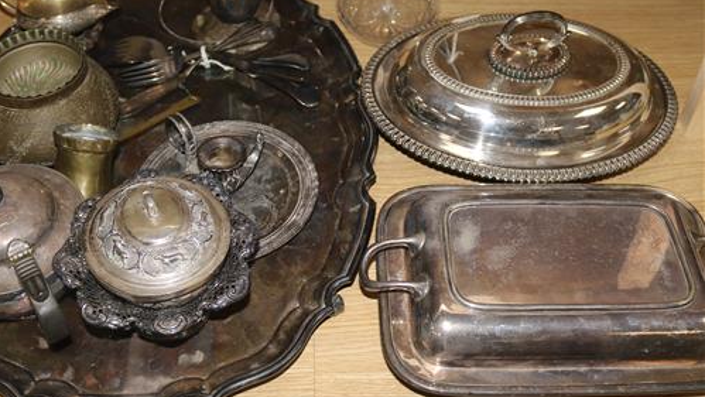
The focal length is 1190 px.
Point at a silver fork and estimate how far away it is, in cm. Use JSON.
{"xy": [187, 61], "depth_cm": 116.1}
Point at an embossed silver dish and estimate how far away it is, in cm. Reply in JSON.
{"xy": [520, 99], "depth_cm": 105.8}
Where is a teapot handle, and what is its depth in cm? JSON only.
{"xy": [37, 291], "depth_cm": 88.2}
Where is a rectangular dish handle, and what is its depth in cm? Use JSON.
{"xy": [393, 286], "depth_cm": 94.0}
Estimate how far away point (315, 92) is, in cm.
113.9
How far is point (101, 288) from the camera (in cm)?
89.7
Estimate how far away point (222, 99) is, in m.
1.144
